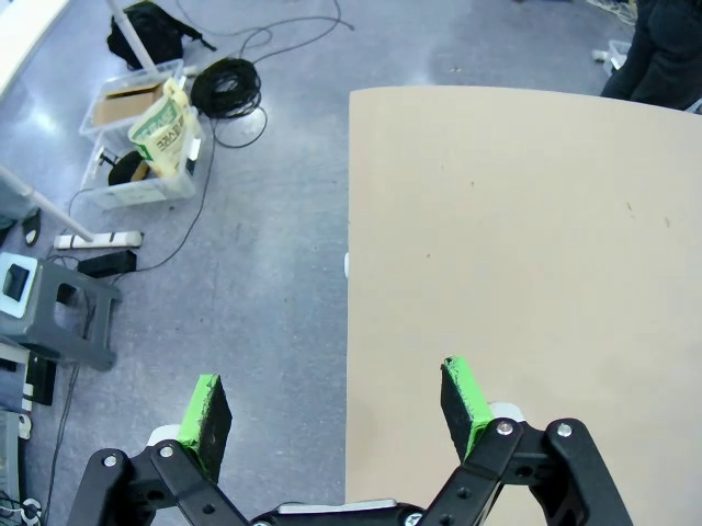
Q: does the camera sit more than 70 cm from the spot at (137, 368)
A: yes
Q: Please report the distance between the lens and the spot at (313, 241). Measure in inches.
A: Its depth is about 56.9 in.
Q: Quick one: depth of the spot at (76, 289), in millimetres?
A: Maybe 1445 mm.
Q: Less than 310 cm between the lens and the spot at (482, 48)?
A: yes
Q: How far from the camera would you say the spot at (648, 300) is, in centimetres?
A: 33.6 cm from the camera.
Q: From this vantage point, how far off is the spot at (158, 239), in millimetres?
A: Roughly 1541 mm.
